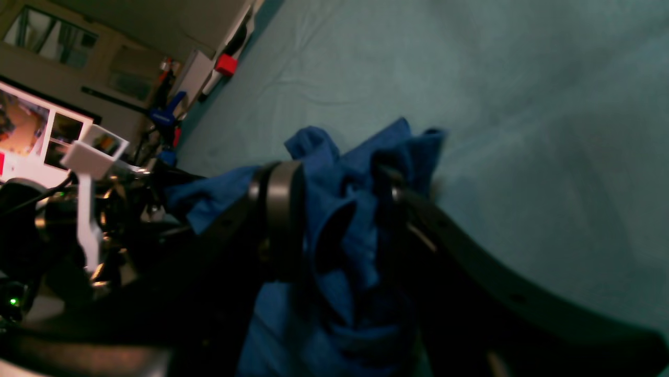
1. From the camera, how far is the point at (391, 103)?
23.0 centimetres
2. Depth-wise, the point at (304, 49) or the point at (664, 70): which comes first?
the point at (664, 70)
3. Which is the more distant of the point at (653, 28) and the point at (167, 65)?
the point at (167, 65)
